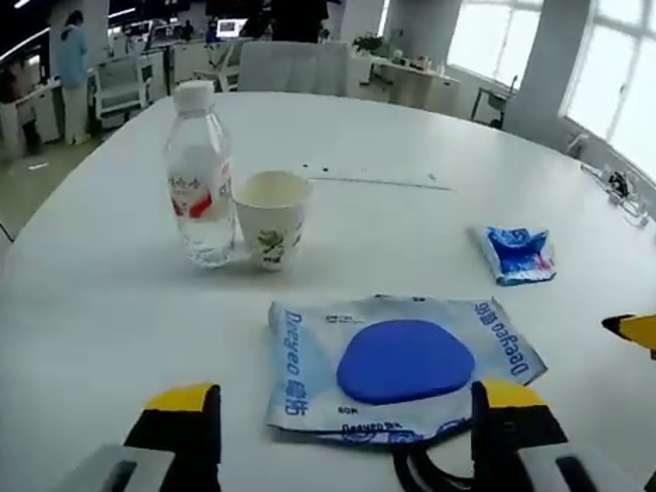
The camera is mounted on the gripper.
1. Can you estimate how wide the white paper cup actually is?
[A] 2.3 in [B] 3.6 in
[A] 2.3 in
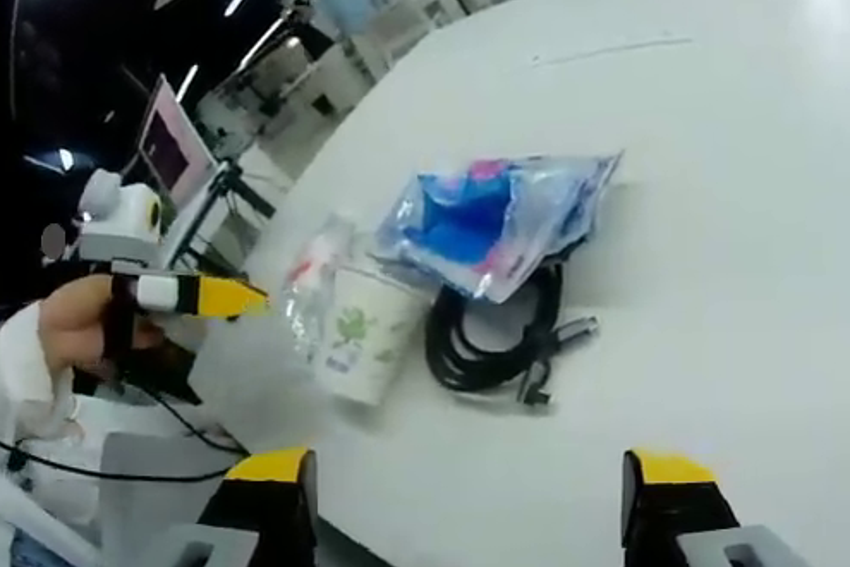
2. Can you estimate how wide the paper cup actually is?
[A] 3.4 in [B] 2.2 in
[B] 2.2 in
